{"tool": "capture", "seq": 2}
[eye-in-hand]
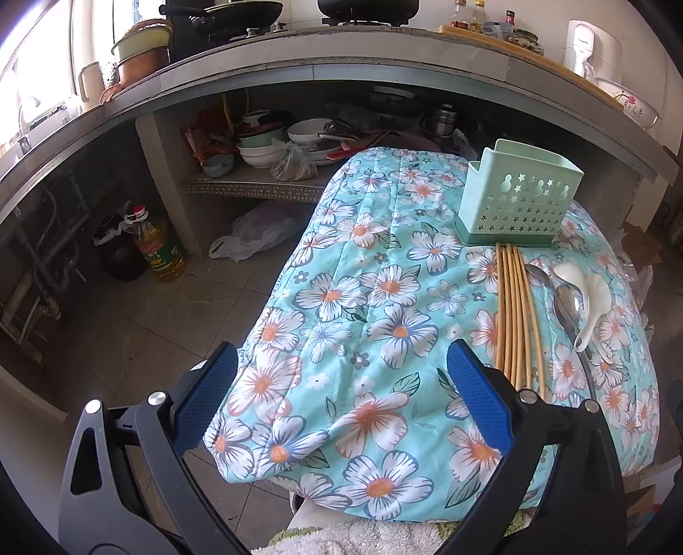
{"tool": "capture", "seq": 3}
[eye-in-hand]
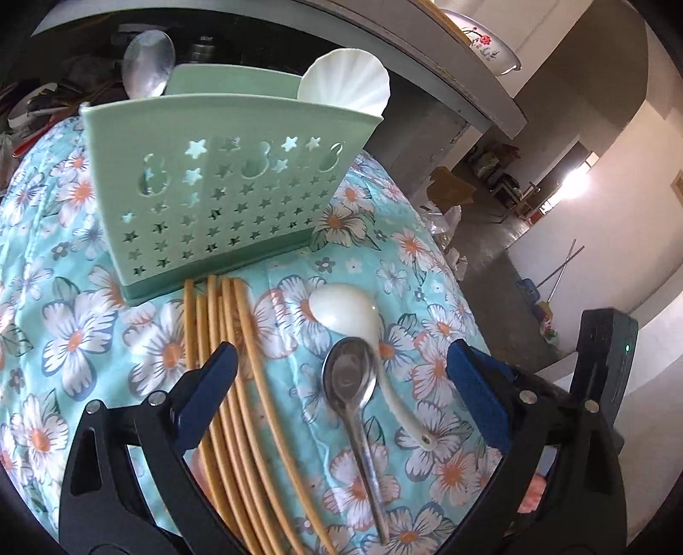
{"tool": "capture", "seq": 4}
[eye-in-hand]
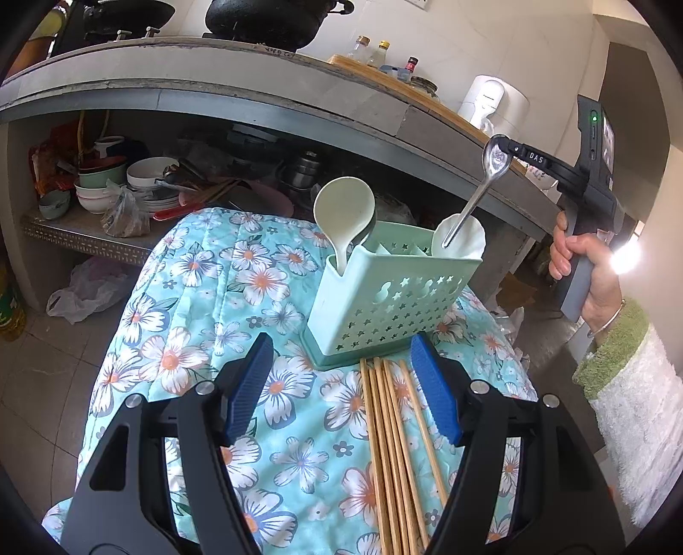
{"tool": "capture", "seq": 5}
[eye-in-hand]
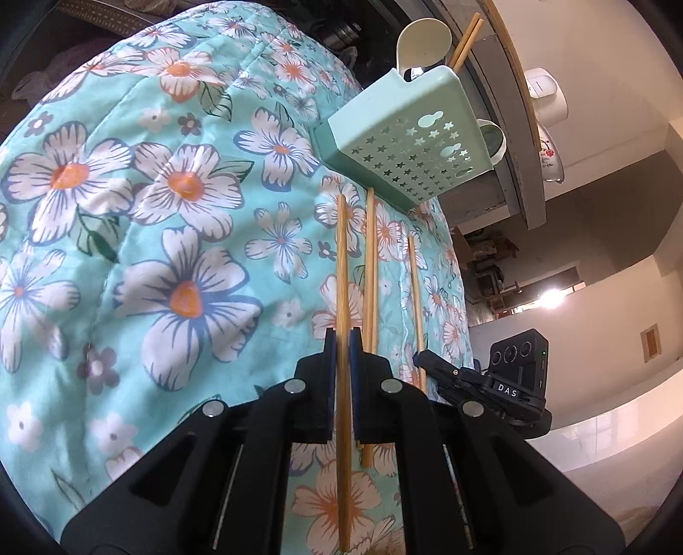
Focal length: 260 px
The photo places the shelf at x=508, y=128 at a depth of 0.383 meters.
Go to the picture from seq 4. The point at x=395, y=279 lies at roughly 0.225 meters from the camera.
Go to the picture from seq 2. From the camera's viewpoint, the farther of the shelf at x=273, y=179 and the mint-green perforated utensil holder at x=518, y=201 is the shelf.
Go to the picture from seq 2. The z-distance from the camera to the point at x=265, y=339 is 0.250 meters.
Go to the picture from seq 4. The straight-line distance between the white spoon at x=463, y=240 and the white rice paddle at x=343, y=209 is 0.161 meters.
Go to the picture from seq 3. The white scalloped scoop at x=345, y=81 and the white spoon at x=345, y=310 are 0.183 meters apart.
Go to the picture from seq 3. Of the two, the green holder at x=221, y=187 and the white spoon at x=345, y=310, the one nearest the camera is the green holder.
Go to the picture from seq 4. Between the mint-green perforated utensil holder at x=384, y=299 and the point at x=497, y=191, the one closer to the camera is the mint-green perforated utensil holder at x=384, y=299.
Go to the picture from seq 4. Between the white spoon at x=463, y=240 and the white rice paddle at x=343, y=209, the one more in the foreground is the white rice paddle.
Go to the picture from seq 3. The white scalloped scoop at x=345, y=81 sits 0.159 meters from the camera.
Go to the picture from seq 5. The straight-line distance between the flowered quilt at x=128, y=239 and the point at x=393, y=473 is 0.222 meters.
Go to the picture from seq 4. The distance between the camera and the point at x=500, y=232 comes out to 0.568 meters.
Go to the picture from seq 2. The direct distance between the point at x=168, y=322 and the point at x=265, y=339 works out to 0.817 meters.
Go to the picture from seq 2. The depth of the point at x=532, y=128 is 0.699 meters.
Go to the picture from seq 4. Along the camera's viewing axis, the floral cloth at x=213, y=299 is 0.266 meters out.
